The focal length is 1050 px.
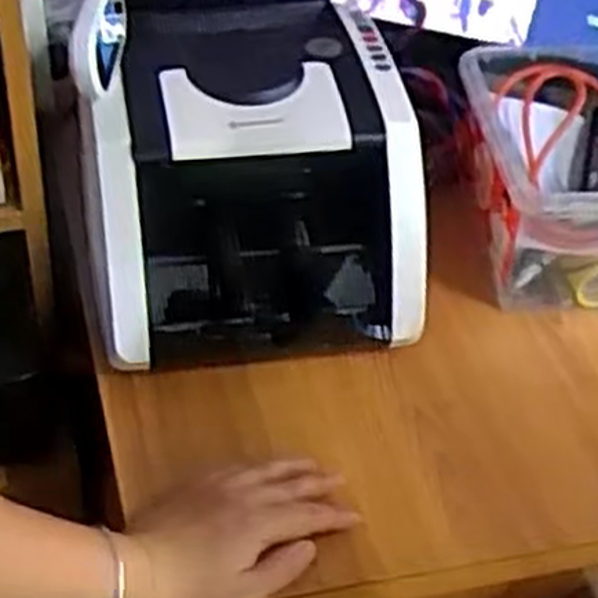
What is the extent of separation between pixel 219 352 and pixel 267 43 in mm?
227

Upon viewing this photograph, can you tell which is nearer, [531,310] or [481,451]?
[481,451]

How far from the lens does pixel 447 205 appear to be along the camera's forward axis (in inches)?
35.54

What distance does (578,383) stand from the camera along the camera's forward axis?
76.2 cm

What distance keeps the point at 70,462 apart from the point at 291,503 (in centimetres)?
21.8

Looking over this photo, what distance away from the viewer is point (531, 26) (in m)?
0.908

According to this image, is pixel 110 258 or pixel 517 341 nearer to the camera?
pixel 110 258

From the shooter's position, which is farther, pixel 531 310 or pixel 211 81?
pixel 531 310

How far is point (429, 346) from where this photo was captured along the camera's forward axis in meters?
0.782

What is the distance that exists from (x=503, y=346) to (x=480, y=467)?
0.116 metres

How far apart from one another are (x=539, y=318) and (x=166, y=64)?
333 millimetres

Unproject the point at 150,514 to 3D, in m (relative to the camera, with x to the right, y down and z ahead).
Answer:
(-0.089, 0.129, 0.618)

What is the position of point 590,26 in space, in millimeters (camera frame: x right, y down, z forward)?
(234, -218, 888)

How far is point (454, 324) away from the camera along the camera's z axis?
2.627 feet

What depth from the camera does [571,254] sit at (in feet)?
2.633

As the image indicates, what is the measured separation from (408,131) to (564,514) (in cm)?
27.4

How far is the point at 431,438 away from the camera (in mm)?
710

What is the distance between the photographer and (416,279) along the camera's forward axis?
0.739 m

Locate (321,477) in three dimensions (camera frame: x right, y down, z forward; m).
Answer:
(0.015, 0.114, 0.669)

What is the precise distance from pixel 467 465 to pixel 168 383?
21.2 cm

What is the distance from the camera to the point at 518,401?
29.49 inches
